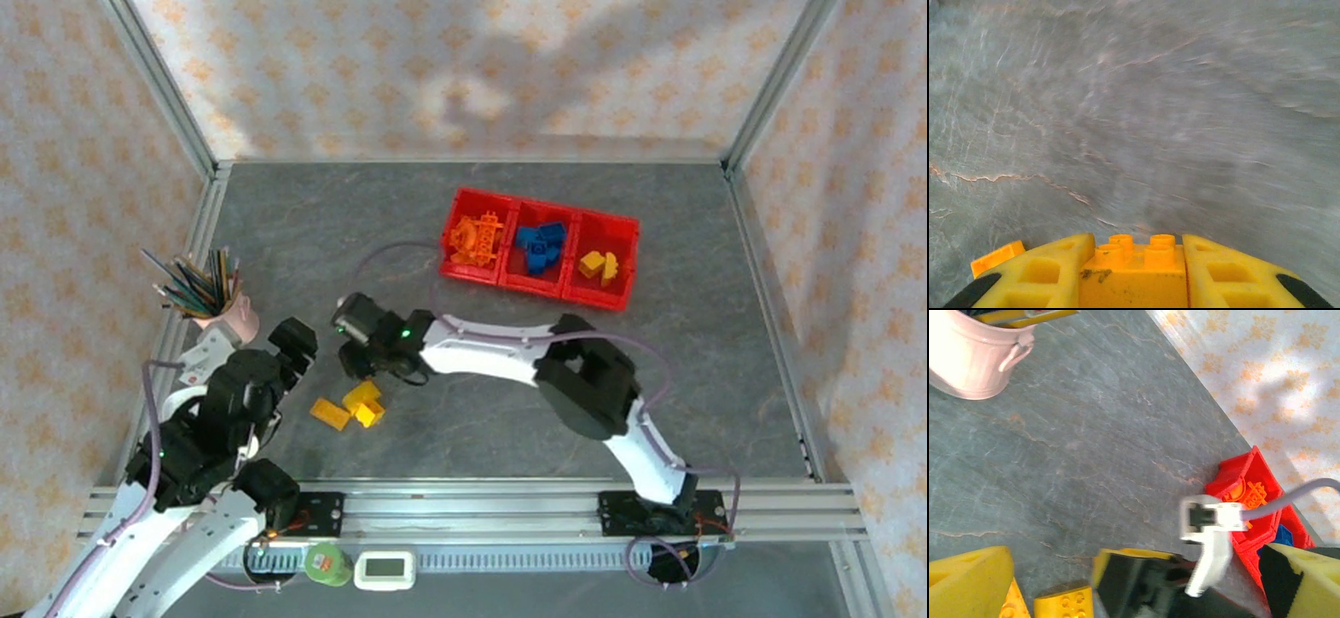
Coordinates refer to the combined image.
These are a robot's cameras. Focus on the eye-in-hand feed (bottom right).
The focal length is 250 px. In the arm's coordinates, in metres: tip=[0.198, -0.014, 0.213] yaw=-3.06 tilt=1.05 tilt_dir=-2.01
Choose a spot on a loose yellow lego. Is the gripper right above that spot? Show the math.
Loose yellow lego: pixel (1060, 602)
Where the gripper would land: (997, 566)
Gap right in the image ≈ 0.059 m
Gap up in the image ≈ -0.034 m
Image right, in the arm's axes = (cos(yaw), sin(yaw)) = (cos(-3.06), sin(-3.06)) = (-0.997, -0.082)
Image up, in the arm's axes = (-sin(yaw), cos(yaw)) = (0.082, -0.997)
Move = gap right * image right + gap up * image up = 0.059 * (-0.997, -0.082) + (-0.034) * (0.082, -0.997) = (-0.062, 0.029) m
Target = tip + move = (0.198, -0.014) + (-0.062, 0.029) = (0.136, 0.015) m
Distance to move = sqrt((-0.062)^2 + 0.029^2) = 0.068 m
Lined up (within 0.02 m)? 0.068 >= 0.02, so no
